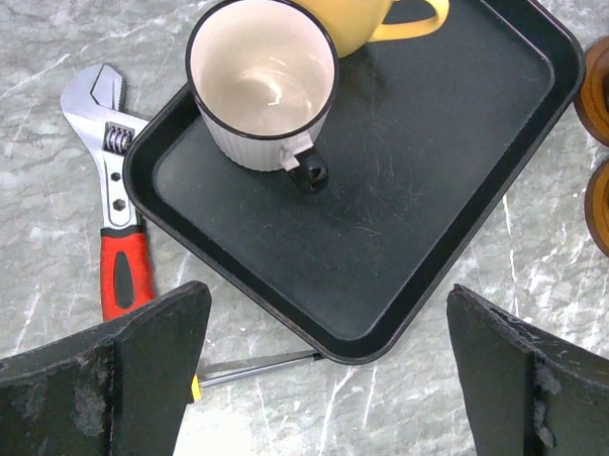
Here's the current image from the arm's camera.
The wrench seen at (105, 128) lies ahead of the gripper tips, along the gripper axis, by 18 centimetres.
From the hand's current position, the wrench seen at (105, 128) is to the left.
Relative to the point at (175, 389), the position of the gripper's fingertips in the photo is higher.
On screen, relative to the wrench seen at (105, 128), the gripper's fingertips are lower.
